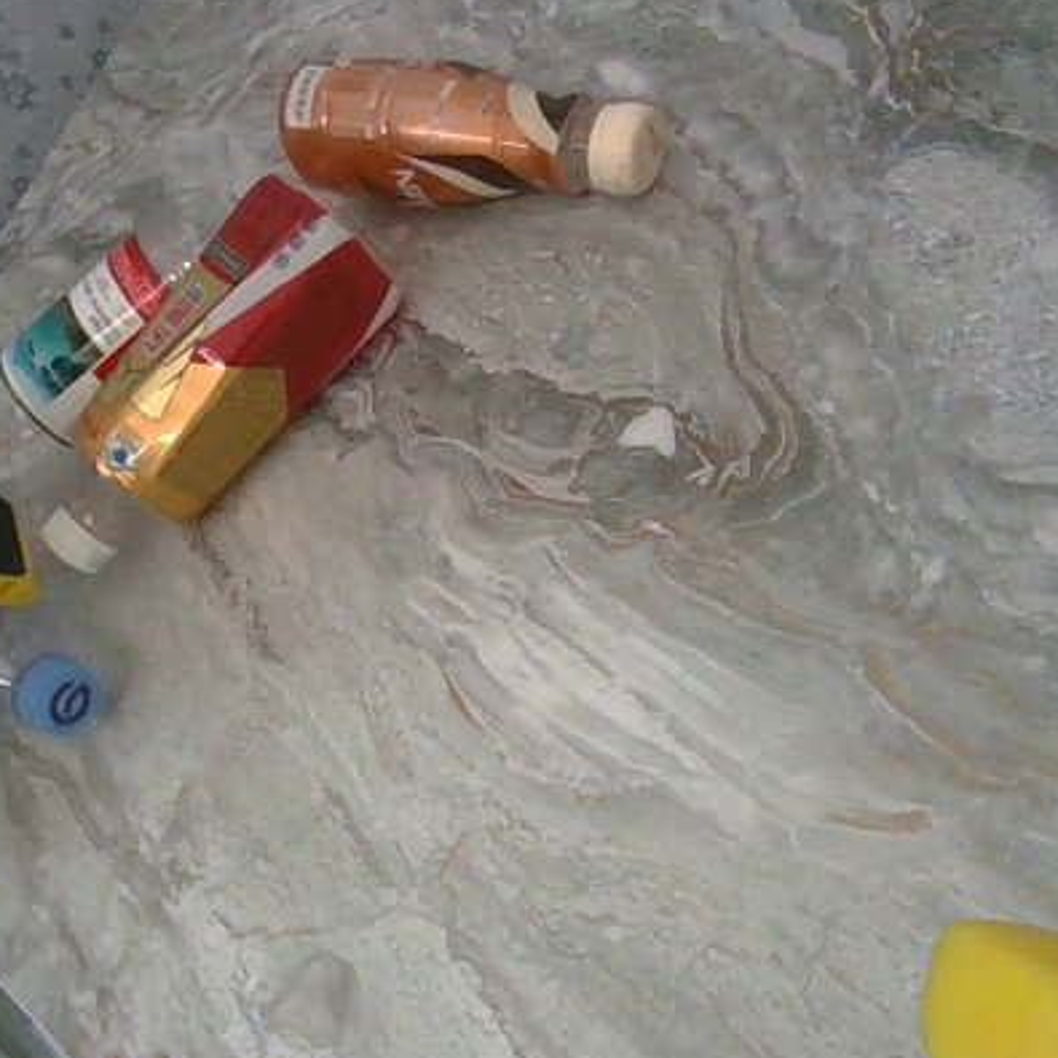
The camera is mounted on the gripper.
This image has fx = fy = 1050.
If this photo were placed immediately to the right of another photo, would the blue cap at [65, 700] be closer to the join than to this photo's outer edge?
yes
Swinging the camera to the left, is the blue cap at [65, 700] lost from view later or earlier than the middle of the current shot?
later
